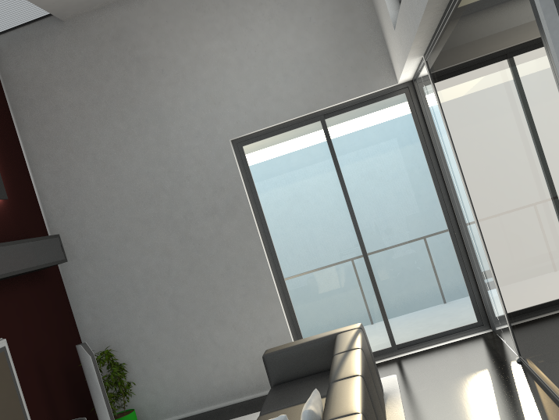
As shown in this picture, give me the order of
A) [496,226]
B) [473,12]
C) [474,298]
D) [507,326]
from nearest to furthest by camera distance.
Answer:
[473,12] → [496,226] → [507,326] → [474,298]

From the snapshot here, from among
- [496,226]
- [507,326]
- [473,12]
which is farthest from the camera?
[507,326]

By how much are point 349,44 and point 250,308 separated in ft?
9.68

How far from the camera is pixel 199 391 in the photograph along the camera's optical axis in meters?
7.48

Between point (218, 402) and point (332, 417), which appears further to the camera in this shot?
point (218, 402)

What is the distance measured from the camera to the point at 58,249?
23.2 ft

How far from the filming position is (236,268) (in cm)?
739

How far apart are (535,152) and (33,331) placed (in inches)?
202

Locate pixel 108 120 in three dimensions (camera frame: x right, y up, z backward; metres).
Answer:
(-1.86, 0.97, -7.50)

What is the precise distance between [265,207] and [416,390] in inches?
99.8

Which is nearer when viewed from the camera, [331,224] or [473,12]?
[473,12]

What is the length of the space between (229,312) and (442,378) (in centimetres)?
240

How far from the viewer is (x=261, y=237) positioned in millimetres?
7426

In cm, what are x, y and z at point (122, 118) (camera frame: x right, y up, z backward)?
(-171, 99, -748)

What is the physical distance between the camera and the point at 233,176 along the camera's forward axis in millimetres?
7362

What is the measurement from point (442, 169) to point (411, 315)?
156 centimetres

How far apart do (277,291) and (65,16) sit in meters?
3.72

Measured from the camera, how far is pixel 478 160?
16.0 feet

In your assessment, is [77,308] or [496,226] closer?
[496,226]

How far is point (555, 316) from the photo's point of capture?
4020 millimetres

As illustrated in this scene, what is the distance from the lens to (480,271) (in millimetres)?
6689

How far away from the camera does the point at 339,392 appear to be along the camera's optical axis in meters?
4.15

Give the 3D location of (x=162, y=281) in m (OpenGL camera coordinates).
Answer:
(-1.27, -0.78, -7.49)
